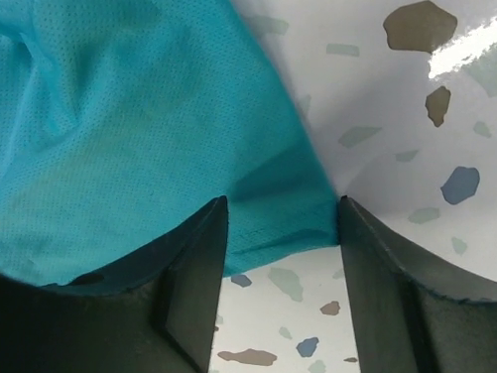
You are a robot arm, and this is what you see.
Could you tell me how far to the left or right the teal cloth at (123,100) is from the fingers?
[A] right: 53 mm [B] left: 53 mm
[B] left: 53 mm
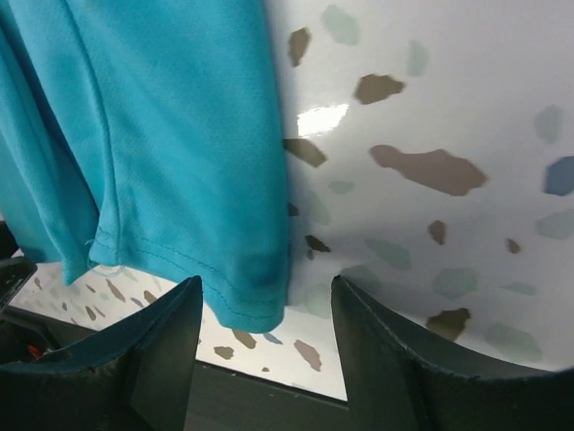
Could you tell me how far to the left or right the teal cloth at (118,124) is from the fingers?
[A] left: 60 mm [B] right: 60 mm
[A] left: 60 mm
